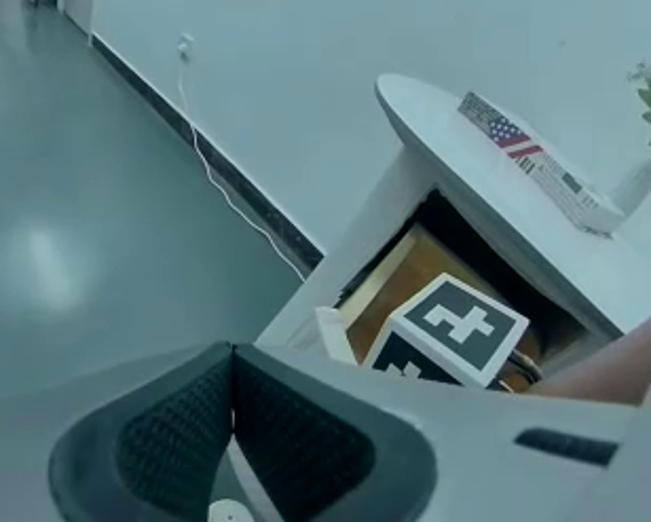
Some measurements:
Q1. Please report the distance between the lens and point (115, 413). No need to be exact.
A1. 6 centimetres

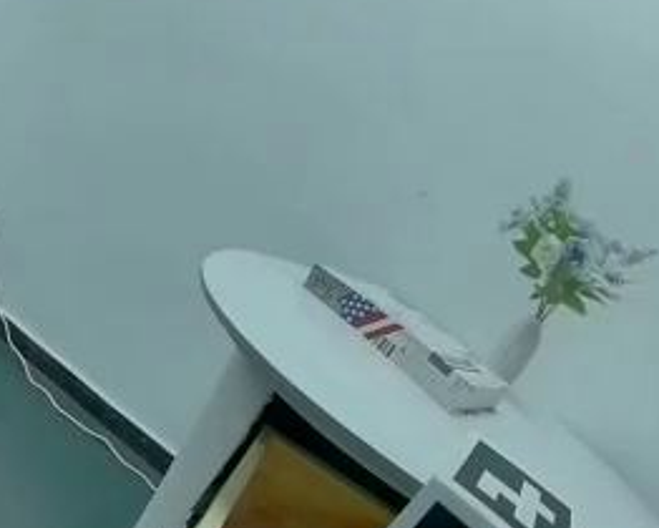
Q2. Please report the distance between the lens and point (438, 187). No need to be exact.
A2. 80 centimetres

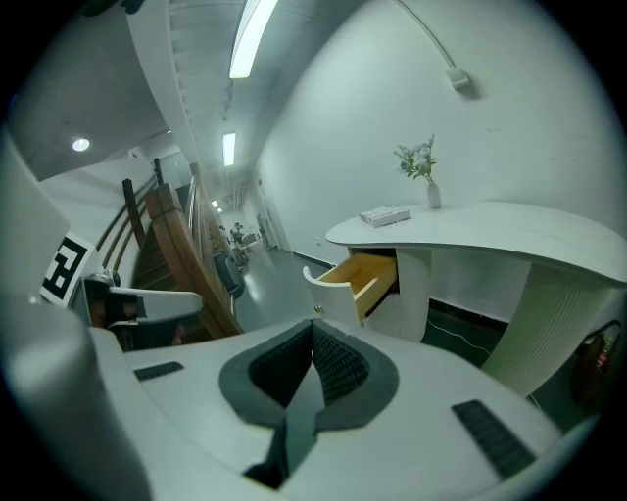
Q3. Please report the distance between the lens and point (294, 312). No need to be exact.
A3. 140 centimetres

